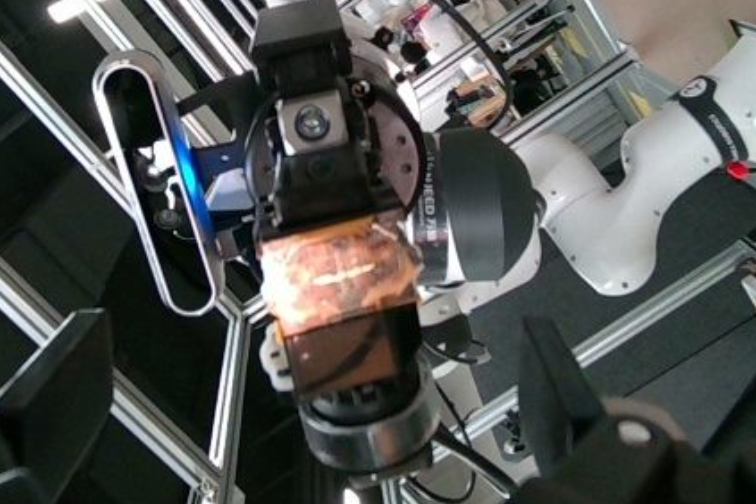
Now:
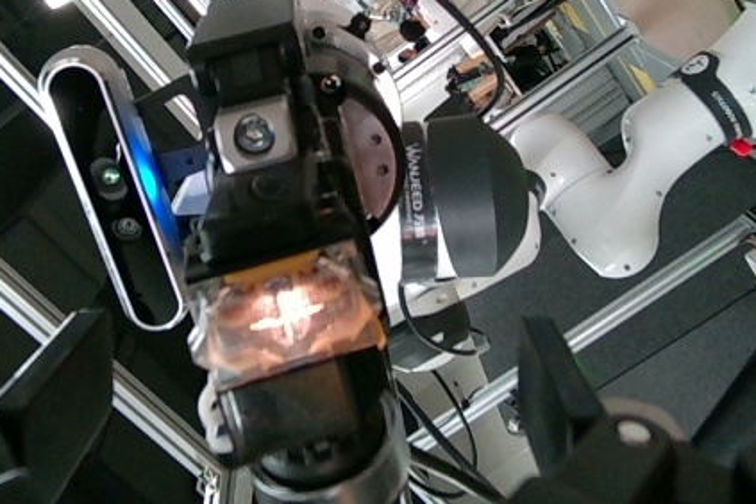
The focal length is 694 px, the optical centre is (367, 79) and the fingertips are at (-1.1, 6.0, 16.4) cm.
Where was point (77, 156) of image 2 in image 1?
[125, 151]
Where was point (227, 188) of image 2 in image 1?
[287, 168]
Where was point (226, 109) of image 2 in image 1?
[286, 101]
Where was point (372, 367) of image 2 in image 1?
[411, 323]
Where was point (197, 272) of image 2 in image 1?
[269, 233]
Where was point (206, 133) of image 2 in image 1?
[257, 126]
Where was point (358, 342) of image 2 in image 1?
[402, 297]
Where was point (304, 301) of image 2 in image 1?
[358, 260]
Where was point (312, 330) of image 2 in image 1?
[364, 286]
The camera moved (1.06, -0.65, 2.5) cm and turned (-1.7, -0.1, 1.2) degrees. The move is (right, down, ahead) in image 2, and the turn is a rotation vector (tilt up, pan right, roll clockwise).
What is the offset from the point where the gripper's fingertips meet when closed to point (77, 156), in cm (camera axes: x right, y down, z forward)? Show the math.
Same point in image 1: (125, 151)
Lens distortion: small
Corrected for the turn = (125, 151) rotated by (1.7, 0.1, -1.2) degrees = (128, 135)
Shift in x = 128 - 77 = 51 px
Pixels from centre = 128 - 367 = -239 px
Depth = (focal length * move right - pixels from centre * move ahead) / shift = (694 * 1.06 - (-239) * 2.5) / 51 = (735.64 - (-597.5)) / 51 = 1333.14 / 51 = 26.1 cm
Right of the camera = (x - centre x) * depth / focal length = (77 - 367) * 26.1 / 694 = -10.9 cm
Down from the camera = (y - centre y) * depth / focal length = (156 - 79) * 26.1 / 694 = 2.9 cm
From the fingertips = (right, down, depth) - fingertips = (-10.9, 2.9, 26.1) - (-1.1, 6.0, 16.4) = (-9.8, -3.1, 9.7) cm
If I closed now, would that point be between the fingertips? no
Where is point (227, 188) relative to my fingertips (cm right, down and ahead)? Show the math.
Same point in image 1: (287, 168)
Lens distortion: small
Corrected for the turn = (287, 168) rotated by (1.7, 0.1, -1.2) degrees = (290, 149)
Shift in x = 290 - 227 = 63 px
Pixels from centre = 290 - 367 = -77 px
Depth = (focal length * move right - pixels from centre * move ahead) / shift = (694 * 1.06 - (-77) * 2.5) / 63 = (735.64 - (-192.5)) / 63 = 928.14 / 63 = 14.7 cm
Right of the camera = (x - centre x) * depth / focal length = (227 - 367) * 14.7 / 694 = -3.0 cm
Down from the camera = (y - centre y) * depth / focal length = (188 - 79) * 14.7 / 694 = 2.3 cm
From the fingertips = (right, down, depth) - fingertips = (-3.0, 2.3, 14.7) - (-1.1, 6.0, 16.4) = (-1.9, -3.7, -1.7) cm
If I closed now, would that point be between the fingertips? no
